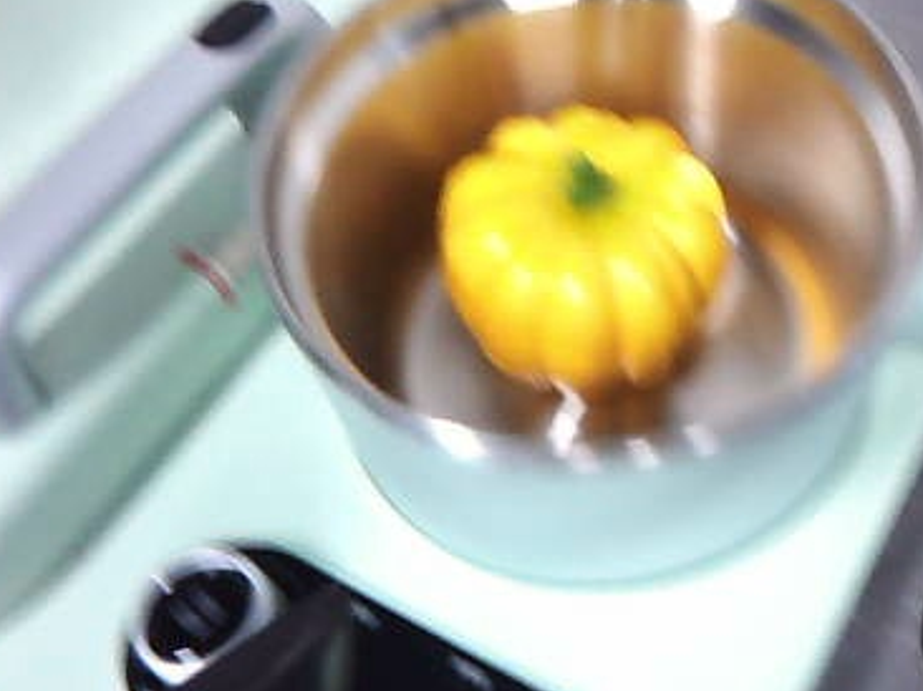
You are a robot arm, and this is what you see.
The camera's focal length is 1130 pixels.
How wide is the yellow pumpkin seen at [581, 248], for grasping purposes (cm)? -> Probably around 7.7 centimeters.
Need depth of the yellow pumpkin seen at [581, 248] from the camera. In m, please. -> Roughly 0.290 meters.
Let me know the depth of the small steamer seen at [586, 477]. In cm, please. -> About 23.0 centimeters.
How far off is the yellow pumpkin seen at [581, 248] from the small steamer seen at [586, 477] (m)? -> Looks like 0.079 meters.
